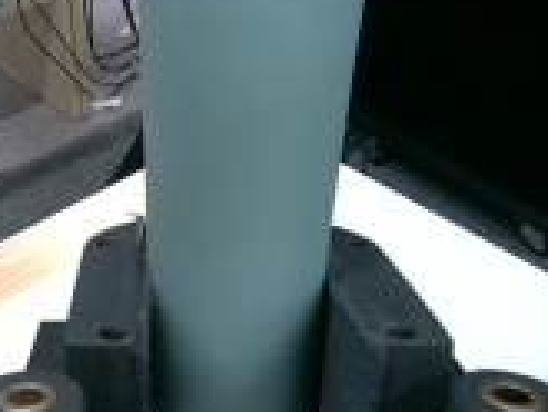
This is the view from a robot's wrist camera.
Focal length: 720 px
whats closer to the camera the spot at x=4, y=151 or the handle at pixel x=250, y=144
handle at pixel x=250, y=144

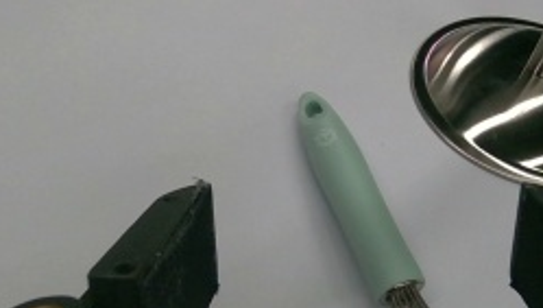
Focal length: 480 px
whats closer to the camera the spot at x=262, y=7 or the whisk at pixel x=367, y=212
whisk at pixel x=367, y=212

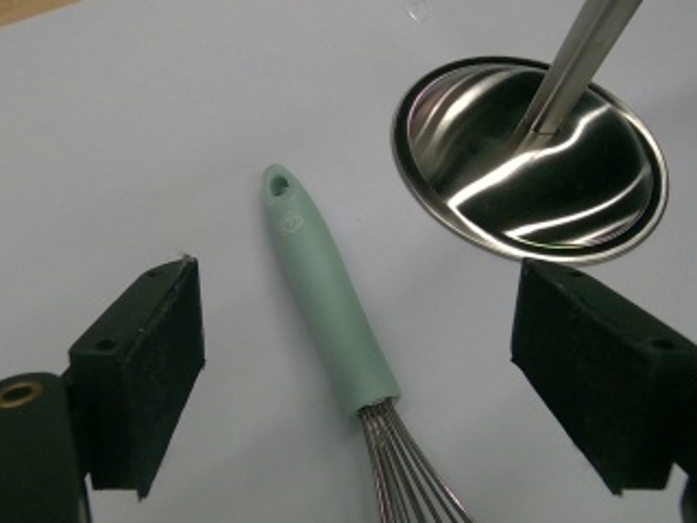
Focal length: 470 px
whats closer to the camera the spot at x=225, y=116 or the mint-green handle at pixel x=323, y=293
mint-green handle at pixel x=323, y=293

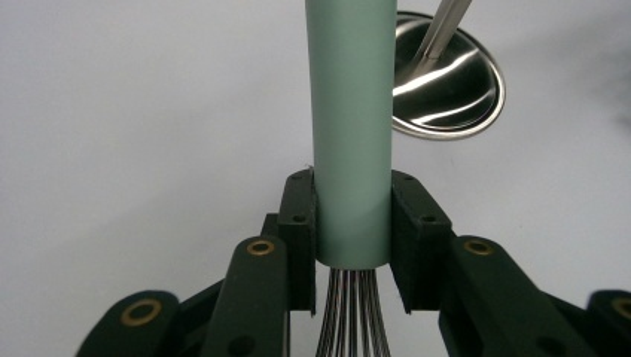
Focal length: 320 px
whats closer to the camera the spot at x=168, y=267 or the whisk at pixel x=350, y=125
whisk at pixel x=350, y=125

